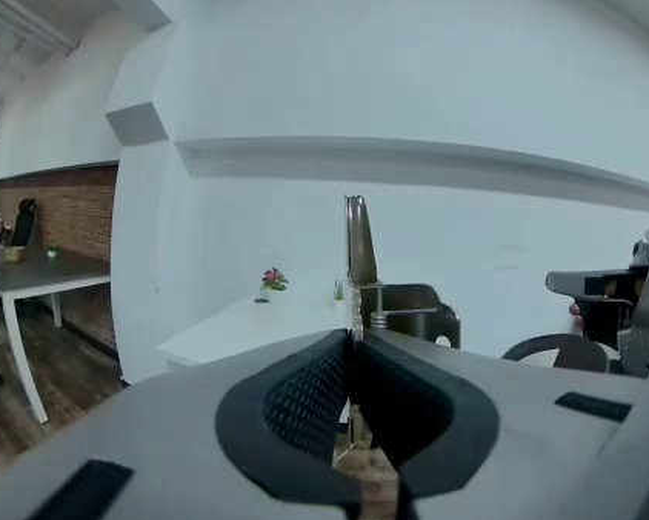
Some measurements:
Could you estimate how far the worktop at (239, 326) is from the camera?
roughly 828 mm
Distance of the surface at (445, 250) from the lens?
roughly 1040 mm
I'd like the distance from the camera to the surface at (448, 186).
roughly 999 mm
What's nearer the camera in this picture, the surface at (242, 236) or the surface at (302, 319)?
the surface at (302, 319)
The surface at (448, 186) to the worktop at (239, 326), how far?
roughly 1100 mm
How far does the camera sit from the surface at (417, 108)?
roughly 826 mm
